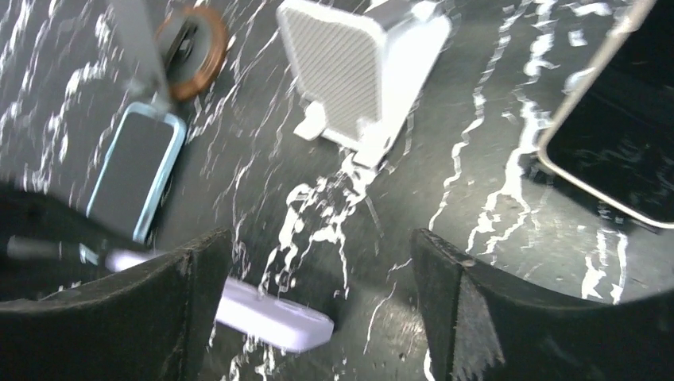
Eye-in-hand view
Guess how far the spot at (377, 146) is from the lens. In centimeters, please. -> Approx. 23.4cm.
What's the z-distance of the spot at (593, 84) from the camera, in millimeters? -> Approx. 154mm.
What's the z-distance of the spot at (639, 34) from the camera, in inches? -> Approx. 5.2in.
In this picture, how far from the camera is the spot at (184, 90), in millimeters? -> Approx. 318mm.
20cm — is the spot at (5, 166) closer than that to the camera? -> No.
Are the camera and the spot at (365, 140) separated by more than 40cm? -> No.
